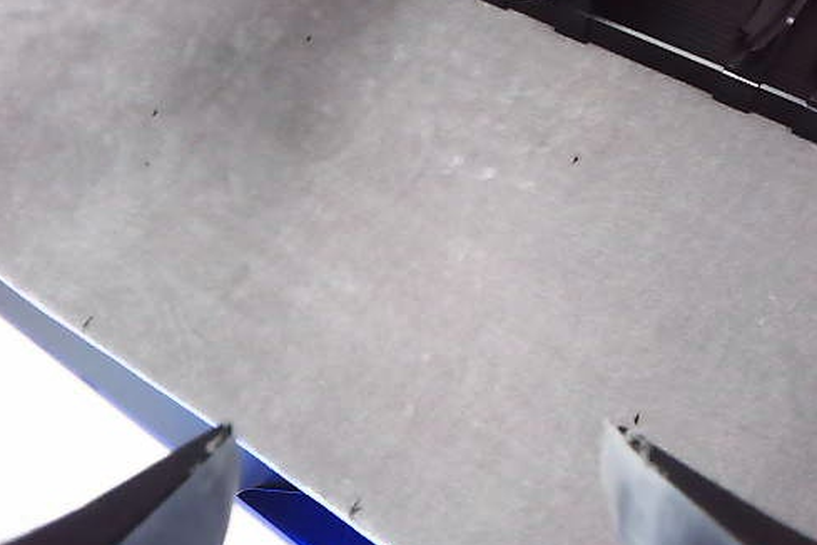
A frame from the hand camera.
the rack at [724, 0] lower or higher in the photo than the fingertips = higher
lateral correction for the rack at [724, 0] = right
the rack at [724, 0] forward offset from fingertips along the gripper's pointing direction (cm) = 40.1
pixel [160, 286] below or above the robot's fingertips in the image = above
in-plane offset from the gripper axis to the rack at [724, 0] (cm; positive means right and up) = 18.5, 7.5
